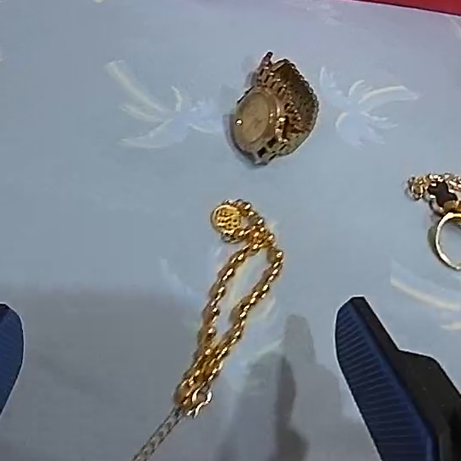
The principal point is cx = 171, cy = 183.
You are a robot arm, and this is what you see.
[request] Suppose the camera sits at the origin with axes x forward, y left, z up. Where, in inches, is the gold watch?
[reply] (6.6, -1.3, 0.7)
